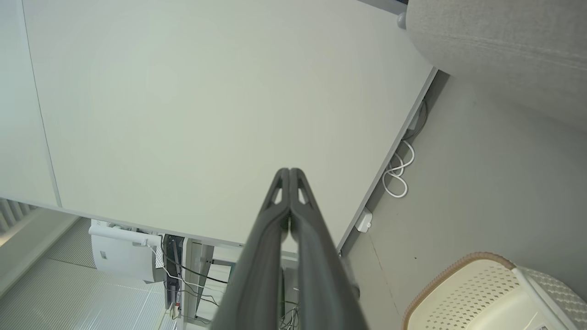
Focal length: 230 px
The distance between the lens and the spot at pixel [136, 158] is 76.8 centimetres.
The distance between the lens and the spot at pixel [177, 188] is 83.5 centimetres.
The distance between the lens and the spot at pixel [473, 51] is 23.9 centimetres.
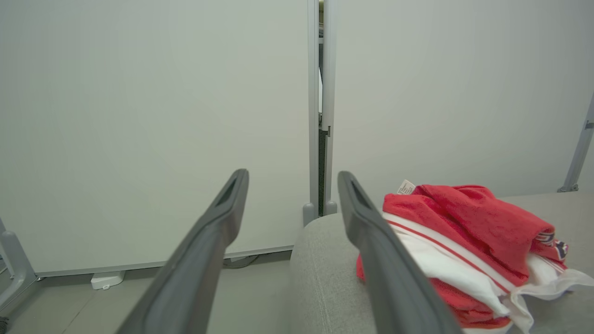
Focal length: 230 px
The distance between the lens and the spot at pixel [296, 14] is 59.2 centimetres.
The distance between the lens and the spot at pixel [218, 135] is 66.0 centimetres.
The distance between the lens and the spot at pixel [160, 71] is 58.4 centimetres.
